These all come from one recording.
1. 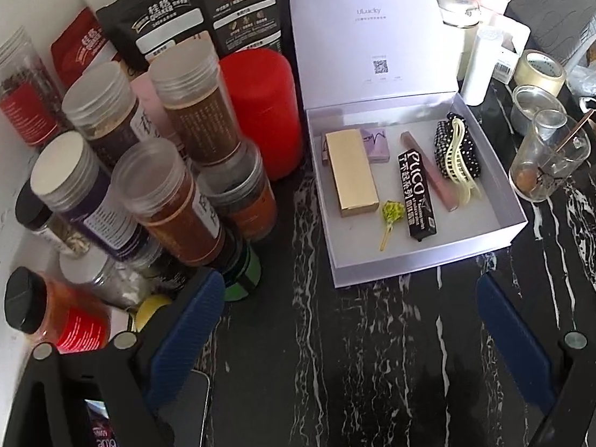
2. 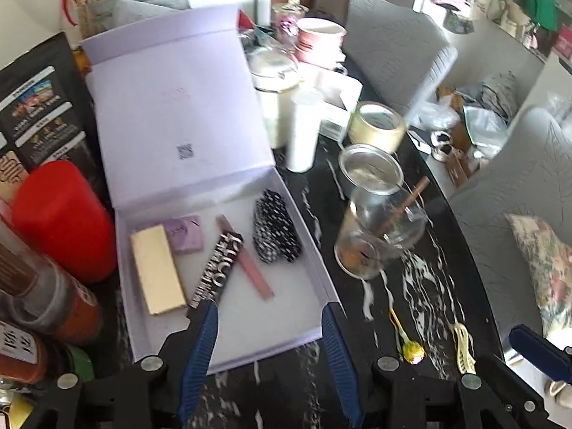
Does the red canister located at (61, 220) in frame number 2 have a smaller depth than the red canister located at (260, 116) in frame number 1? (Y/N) Y.
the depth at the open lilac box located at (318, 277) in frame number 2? 33.5 centimeters.
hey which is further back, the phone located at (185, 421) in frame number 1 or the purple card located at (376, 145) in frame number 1 The purple card.
